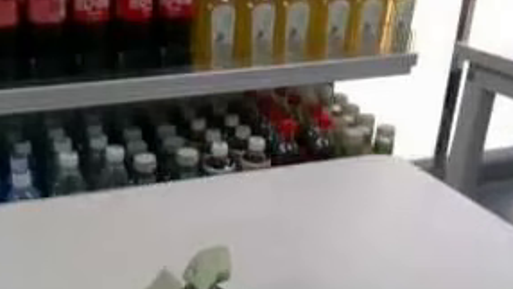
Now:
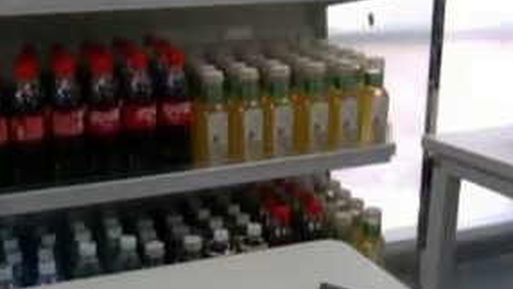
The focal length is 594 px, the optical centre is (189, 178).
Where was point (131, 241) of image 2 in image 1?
[118, 152]
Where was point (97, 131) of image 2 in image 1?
[82, 20]
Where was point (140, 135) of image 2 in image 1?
[133, 28]
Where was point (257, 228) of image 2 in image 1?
[260, 143]
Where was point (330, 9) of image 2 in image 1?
out of view
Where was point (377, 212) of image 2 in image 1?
[390, 130]
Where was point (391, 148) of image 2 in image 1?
[413, 58]
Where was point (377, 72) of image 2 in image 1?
out of view
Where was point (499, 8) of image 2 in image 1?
out of view
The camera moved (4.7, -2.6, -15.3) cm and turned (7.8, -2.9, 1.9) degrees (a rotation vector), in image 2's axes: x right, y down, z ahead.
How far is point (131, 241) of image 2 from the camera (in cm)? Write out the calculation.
In image 1: (118, 152)
Lens distortion: small
With the camera's turn undone = (118, 152) rotated by (-7.8, 2.9, -1.9) degrees = (149, 235)
Disparity in x = 149 - 131 = 18 px
Pixels from centre = 149 - 189 = -40 px
Depth = (focal length * move right - pixels from centre * move ahead) / disparity = (594 * 4.7 - (-40) * (-15.3)) / 18 = (2791.8 - 612) / 18 = 2179.8 / 18 = 121.1 cm
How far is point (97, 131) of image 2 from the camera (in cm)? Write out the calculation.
In image 1: (82, 20)
Lens distortion: small
With the camera's turn undone = (82, 20) rotated by (-7.8, 2.9, -1.9) degrees = (111, 108)
Disparity in y = 108 - 131 = -23 px
Pixels from centre = 108 - 178 = -70 px
Depth = (focal length * move down - pixels from centre * move ahead) / disparity = (594 * (-2.6) - (-70) * (-15.3)) / (-23) = (-1544.4 - 1071) / (-23) = -2615.4 / (-23) = 113.7 cm
